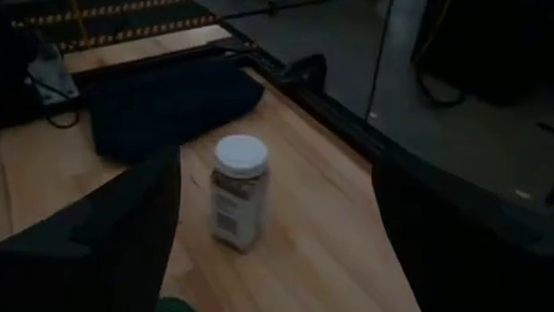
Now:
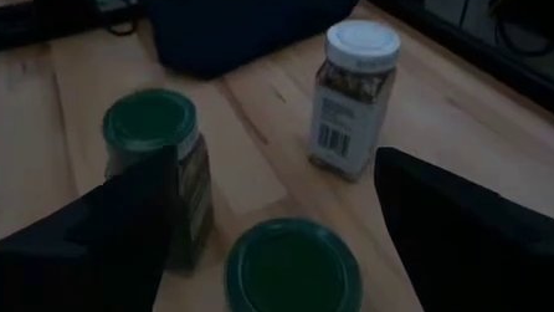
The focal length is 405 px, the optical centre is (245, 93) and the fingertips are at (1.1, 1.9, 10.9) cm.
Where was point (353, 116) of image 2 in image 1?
[237, 207]
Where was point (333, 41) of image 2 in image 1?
[218, 155]
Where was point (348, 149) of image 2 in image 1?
[237, 230]
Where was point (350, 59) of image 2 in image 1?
[229, 169]
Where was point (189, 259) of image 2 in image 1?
out of view
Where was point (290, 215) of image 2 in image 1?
[193, 284]
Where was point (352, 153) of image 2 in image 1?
[240, 233]
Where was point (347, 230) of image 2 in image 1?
[236, 295]
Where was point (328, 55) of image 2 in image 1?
[216, 164]
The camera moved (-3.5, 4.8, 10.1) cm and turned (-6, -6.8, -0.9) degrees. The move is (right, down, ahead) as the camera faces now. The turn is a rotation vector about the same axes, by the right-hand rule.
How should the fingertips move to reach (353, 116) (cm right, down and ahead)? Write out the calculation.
Match in image 1: (237, 207)
Lens distortion: small
Corrected for the turn = (237, 207) rotated by (6, 6.8, 0.9) degrees = (283, 163)
Parallax in x = 283 - 353 = -70 px
Pixels from centre = 283 - 245 = 38 px
Depth = (focal length · move right - pixels from centre · move ahead) / parallax = (405 · (-3.5) - 38 · 10.1) / (-70) = (-1417.5 - 383.8) / (-70) = -1801.3 / (-70) = 25.7 cm
Right of the camera = (x - centre x) · depth / focal length = (353 - 245) · 25.7 / 405 = 6.9 cm
Down from the camera = (y - centre y) · depth / focal length = (116 - 93) · 25.7 / 405 = 1.5 cm
From the fingertips = (right, down, depth) - fingertips = (6.9, 1.5, 25.7) - (1.1, 1.9, 10.9) = (5.8, -0.4, 14.8) cm
Between the fingers? no
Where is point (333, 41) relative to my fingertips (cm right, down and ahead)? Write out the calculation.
Match in image 1: (218, 155)
Lens distortion: small
Corrected for the turn = (218, 155) rotated by (6, 6.8, 0.9) degrees = (266, 112)
Parallax in y = 112 - 41 = 71 px
Pixels from centre = 112 - 93 = 19 px
Depth = (focal length · move down - pixels from centre · move ahead) / parallax = (405 · 4.8 - 19 · 10.1) / 71 = (1944 - 191.9) / 71 = 1752.1 / 71 = 24.7 cm
Right of the camera = (x - centre x) · depth / focal length = (333 - 245) · 24.7 / 405 = 5.4 cm
Down from the camera = (y - centre y) · depth / focal length = (41 - 93) · 24.7 / 405 = -3.2 cm
From the fingertips = (right, down, depth) - fingertips = (5.4, -3.2, 24.7) - (1.1, 1.9, 10.9) = (4.3, -5.1, 13.8) cm
Between the fingers? no
